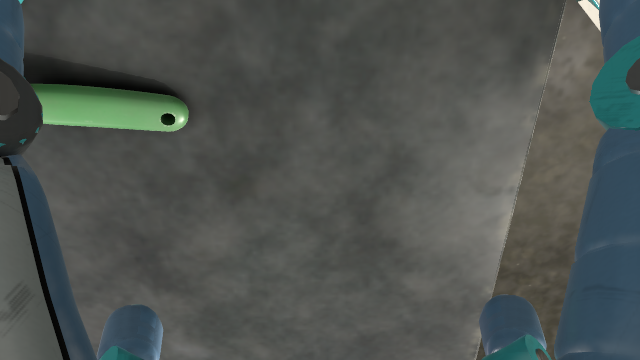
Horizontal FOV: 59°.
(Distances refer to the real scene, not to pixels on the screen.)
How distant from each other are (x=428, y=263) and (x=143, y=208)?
0.720 ft

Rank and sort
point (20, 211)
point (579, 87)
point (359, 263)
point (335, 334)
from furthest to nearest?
point (579, 87) > point (335, 334) > point (359, 263) > point (20, 211)

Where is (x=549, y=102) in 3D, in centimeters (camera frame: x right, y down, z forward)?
(52.9, -17.9, 130.1)

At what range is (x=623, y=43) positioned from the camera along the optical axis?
6.7cm

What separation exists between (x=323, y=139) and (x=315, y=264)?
11.7 cm

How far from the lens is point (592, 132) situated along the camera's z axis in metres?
1.35

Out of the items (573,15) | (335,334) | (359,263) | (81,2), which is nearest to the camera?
(81,2)

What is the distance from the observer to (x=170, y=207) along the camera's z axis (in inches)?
15.86

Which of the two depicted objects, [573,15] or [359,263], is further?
[573,15]

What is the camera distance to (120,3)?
12.30 inches

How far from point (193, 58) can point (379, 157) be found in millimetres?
136

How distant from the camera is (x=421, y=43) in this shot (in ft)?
1.08

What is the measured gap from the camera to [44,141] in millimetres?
367

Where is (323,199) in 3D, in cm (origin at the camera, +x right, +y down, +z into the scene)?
(0.2, 1.4, 40.1)

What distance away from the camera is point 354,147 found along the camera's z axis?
0.37 m

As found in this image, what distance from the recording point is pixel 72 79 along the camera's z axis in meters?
0.34

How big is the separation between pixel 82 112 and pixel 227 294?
0.20 meters

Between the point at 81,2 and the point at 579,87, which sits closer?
the point at 81,2

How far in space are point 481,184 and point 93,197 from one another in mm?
272

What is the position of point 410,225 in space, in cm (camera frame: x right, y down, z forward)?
(6.7, 3.4, 41.8)

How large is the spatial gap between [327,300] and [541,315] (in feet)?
4.95

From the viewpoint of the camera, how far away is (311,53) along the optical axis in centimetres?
33.3

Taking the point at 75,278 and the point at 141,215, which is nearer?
the point at 141,215
